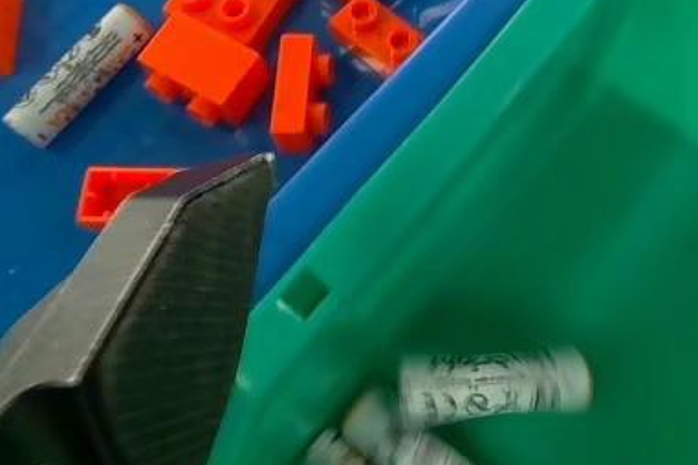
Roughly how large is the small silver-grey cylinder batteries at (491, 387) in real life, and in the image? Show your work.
Physical size ≈ 5.1 cm
Endpoints: (397, 393), (593, 382)
Size in the image = √((593 - 397)² + (393 - 382)²) = 196 px
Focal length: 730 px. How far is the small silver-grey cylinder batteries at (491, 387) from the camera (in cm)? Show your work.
Depth = focal length · physical size / size in the image = 730 · 5.1 / 196 = 19.0 cm
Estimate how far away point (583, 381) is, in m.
0.185
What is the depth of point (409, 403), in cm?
17.6
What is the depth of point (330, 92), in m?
0.225
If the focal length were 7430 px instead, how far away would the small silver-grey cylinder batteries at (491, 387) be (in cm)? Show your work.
Depth = focal length · physical size / size in the image = 7430 · 5.1 / 196 = 193.3 cm
